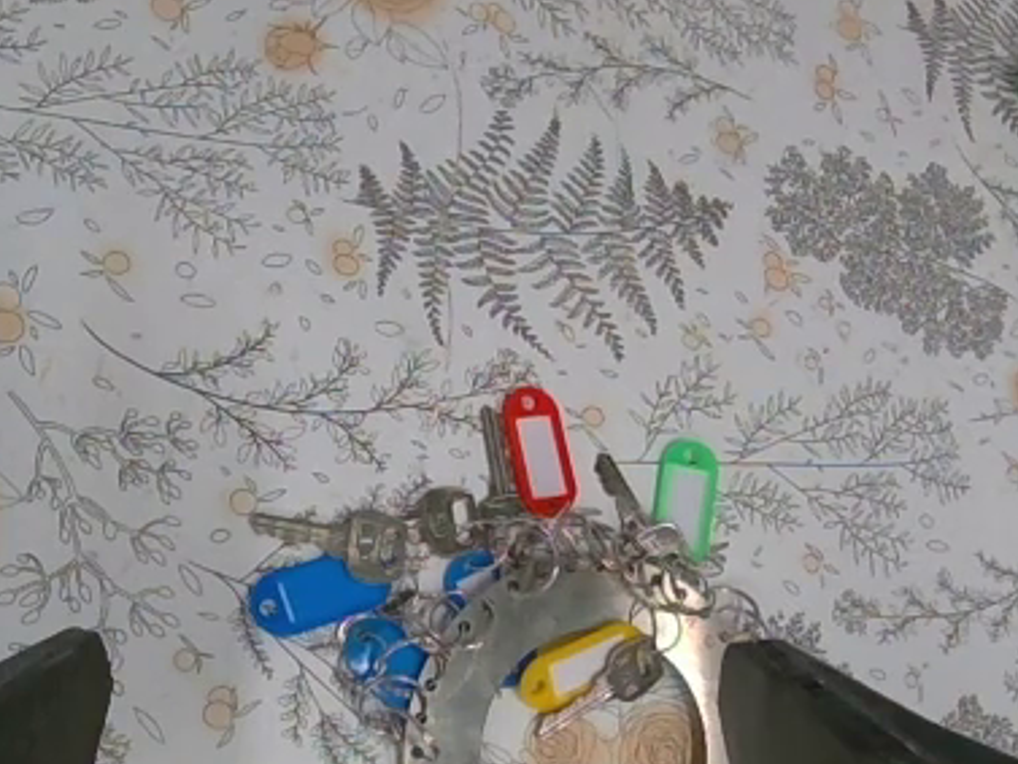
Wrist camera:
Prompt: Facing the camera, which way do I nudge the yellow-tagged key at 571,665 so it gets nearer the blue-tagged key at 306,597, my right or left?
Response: right

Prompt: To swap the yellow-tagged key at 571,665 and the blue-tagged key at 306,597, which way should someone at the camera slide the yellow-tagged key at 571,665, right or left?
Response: left

